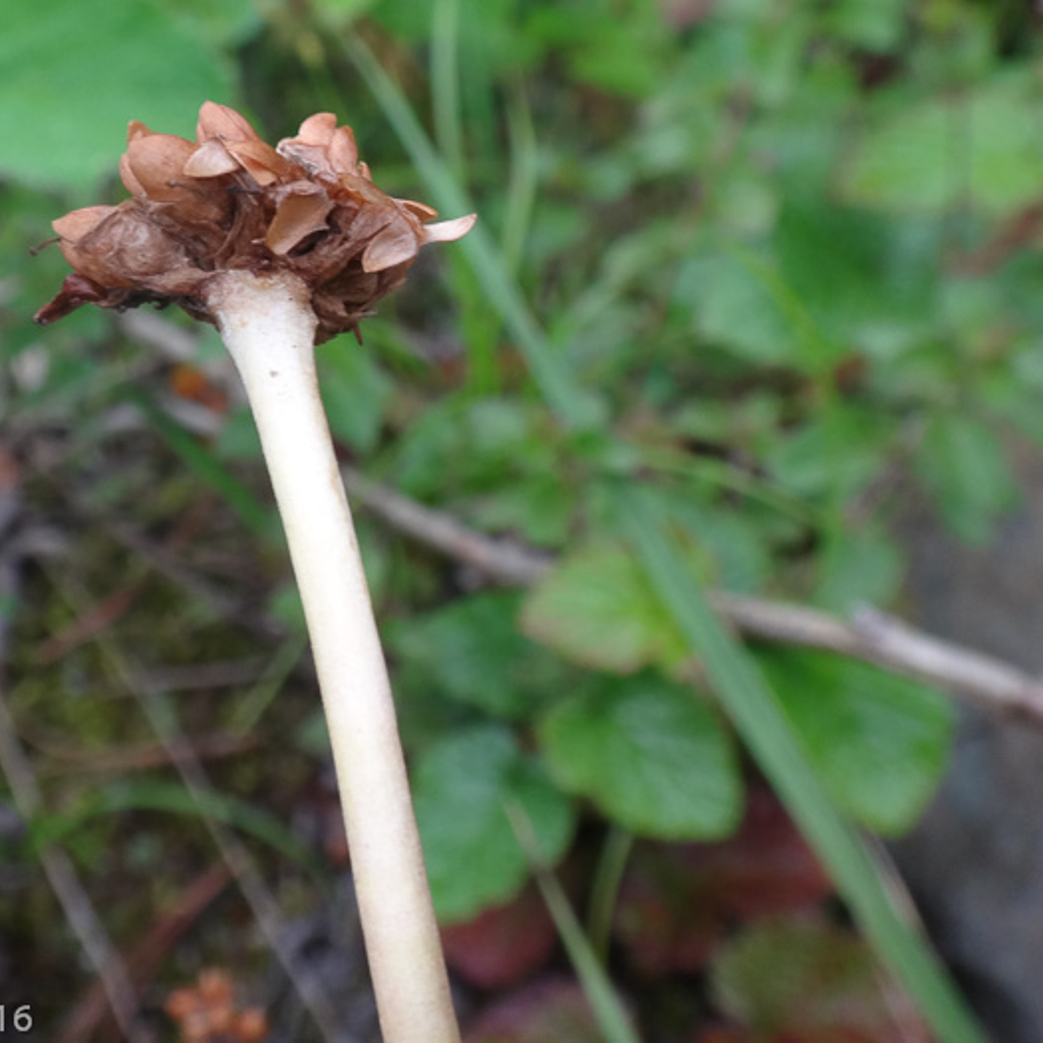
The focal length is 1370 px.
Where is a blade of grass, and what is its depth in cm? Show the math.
Position in the image: (477, 251)
Opposite edges: (346, 32), (589, 426)
Size in the image = √((589 − 346)² + (426 − 32)²) = 463 px
Physical size ≈ 5.4 cm
Depth = focal length × physical size / size in the image = 1370 × 5.4 / 463 = 16.0 cm
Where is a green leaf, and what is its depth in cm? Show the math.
Position in the image: (646, 757)
Opposite edges: (551, 712), (742, 807)
Size in the image = √((742 − 551)² + (807 − 712)²) = 213 px
Physical size ≈ 2.4 cm
Depth = focal length × physical size / size in the image = 1370 × 2.4 / 213 = 15.4 cm
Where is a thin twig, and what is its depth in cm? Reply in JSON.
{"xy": [30, 811], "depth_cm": 19.0}
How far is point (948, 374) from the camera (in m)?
0.16
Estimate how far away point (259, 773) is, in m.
0.19
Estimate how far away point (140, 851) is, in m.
0.19
